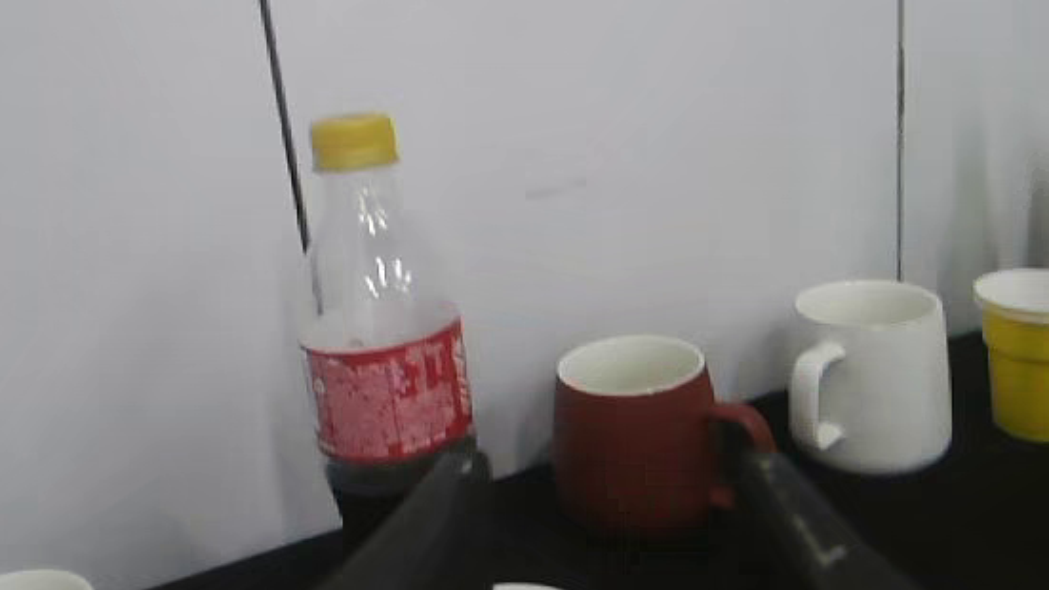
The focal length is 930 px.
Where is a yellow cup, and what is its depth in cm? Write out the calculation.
Pixel: (1044, 349)
Endpoints: (1044, 269), (1044, 442)
Size in the image = 442 - 269 = 173 px
Physical size ≈ 10.5 cm
Distance = focal length × physical size / size in the image = 930 × 10.5 / 173 = 56.4 cm
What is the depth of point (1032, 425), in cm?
54.4
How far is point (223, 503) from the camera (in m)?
0.469
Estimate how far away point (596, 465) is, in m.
0.464
